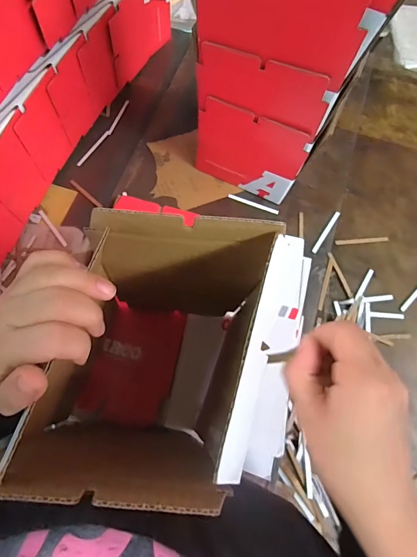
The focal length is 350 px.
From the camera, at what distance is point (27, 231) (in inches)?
22.86

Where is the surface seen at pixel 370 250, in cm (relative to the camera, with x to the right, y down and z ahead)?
(27.6, -5.5, 63.5)

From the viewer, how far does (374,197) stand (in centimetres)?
66.9

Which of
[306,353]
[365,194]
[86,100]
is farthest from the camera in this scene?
[365,194]

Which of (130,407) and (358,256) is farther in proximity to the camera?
(358,256)

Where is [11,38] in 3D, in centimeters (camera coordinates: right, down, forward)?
(-25.9, -31.6, 39.7)

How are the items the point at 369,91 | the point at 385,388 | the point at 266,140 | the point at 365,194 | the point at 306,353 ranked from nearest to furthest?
the point at 385,388, the point at 306,353, the point at 266,140, the point at 365,194, the point at 369,91

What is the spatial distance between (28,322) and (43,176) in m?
0.44

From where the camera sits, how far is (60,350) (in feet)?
0.69

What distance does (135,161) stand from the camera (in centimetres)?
64.2

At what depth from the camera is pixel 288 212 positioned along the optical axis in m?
0.64

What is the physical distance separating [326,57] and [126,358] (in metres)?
0.46

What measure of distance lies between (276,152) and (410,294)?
32.6 cm

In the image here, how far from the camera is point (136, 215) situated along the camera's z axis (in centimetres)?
25.5

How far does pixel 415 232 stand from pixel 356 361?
519 millimetres

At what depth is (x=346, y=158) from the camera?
68.3cm

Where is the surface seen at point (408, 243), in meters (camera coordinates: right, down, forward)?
(0.347, -0.069, 0.651)

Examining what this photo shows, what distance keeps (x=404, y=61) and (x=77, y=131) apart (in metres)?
1.01

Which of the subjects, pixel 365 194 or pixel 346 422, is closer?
pixel 346 422

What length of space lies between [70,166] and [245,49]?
0.40 metres

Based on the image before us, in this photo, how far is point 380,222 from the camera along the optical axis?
66.2 centimetres

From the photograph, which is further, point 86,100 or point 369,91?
point 369,91

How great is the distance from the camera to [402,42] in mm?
1043
